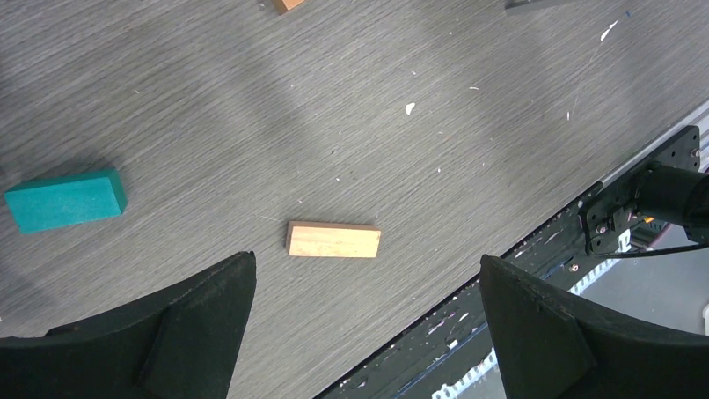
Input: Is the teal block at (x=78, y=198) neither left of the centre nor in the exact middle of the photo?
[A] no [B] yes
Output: A
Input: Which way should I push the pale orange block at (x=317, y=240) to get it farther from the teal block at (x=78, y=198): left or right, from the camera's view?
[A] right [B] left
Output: A
